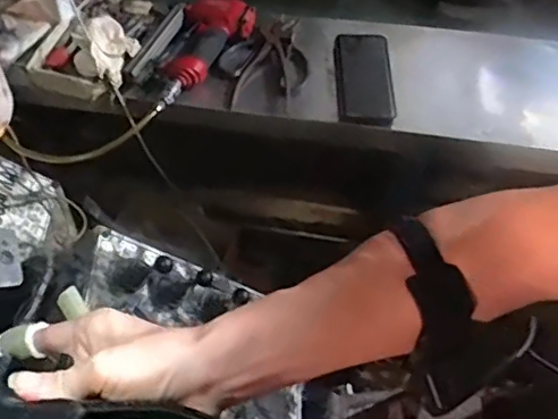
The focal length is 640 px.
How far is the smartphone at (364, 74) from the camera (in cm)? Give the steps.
Opposite edges: (361, 34), (367, 125)
True span across the view ≈ 14.3 cm
Span in the image = sqrt((367 - 361)^2 + (125 - 34)^2) = 91 px
Depth = focal length * true span / span in the image = 640 * 14.3 / 91 = 100.6 cm
